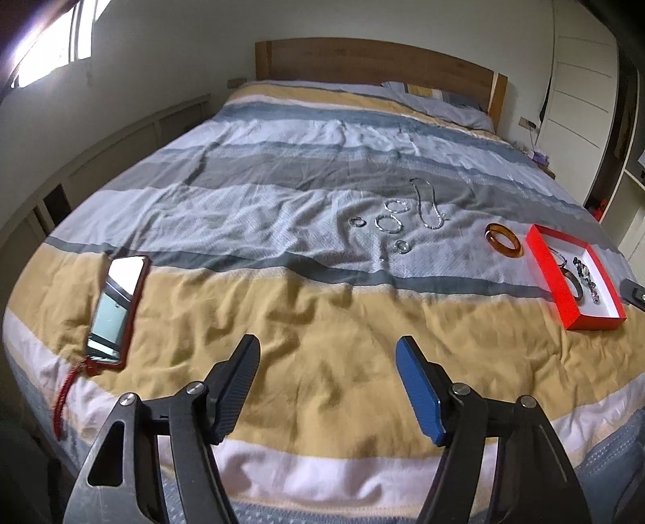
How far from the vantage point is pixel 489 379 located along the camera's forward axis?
0.179 metres

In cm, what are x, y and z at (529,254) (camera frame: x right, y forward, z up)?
(35.6, 32.9, 3.4)

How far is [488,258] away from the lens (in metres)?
0.311

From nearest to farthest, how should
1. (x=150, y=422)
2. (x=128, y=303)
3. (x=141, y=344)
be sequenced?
(x=150, y=422)
(x=141, y=344)
(x=128, y=303)

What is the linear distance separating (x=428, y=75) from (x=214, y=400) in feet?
6.469

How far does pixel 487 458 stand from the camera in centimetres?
13.3

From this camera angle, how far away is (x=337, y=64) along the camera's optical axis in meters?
1.255

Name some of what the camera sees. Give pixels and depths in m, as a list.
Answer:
- red case (117, 310): 0.225 m

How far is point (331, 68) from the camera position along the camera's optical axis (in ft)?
4.202

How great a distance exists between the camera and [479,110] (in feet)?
4.077

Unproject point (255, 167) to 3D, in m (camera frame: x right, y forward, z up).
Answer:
(-0.151, 0.468, 0.223)

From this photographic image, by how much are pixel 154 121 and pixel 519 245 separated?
1.821 meters

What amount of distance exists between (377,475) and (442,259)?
260 millimetres

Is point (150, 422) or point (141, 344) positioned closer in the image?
point (150, 422)

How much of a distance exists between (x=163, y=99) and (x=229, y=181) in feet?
4.671

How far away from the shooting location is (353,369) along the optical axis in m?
0.196

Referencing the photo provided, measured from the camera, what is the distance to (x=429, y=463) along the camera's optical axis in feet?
0.453

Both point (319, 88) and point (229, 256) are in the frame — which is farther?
point (319, 88)
